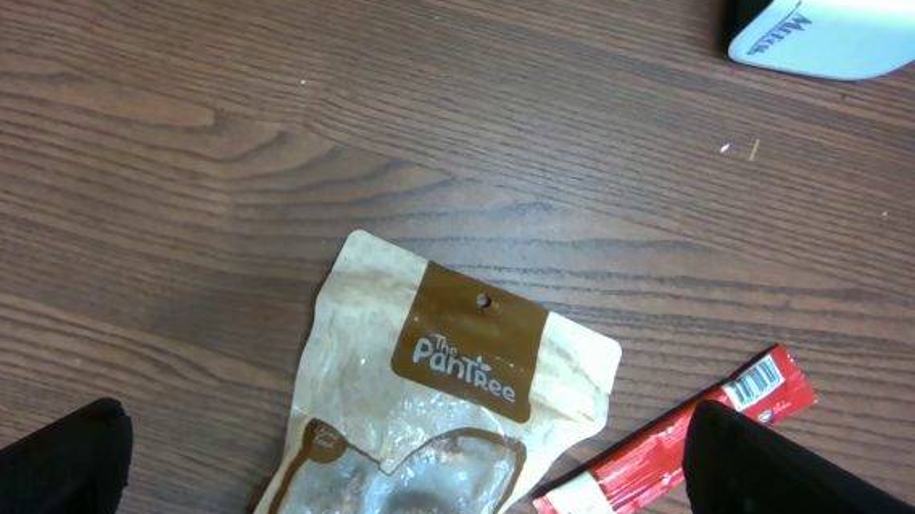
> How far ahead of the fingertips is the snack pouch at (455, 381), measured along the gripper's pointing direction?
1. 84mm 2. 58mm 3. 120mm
3
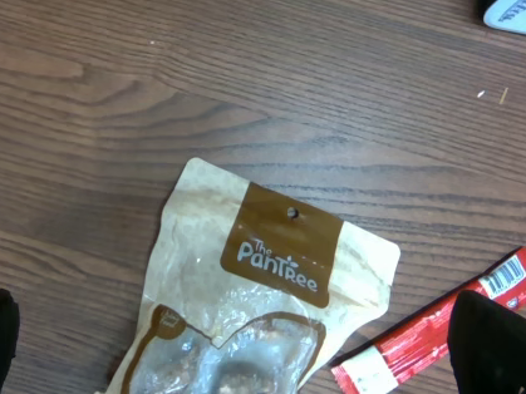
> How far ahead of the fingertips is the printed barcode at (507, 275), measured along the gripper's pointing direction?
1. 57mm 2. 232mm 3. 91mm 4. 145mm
4
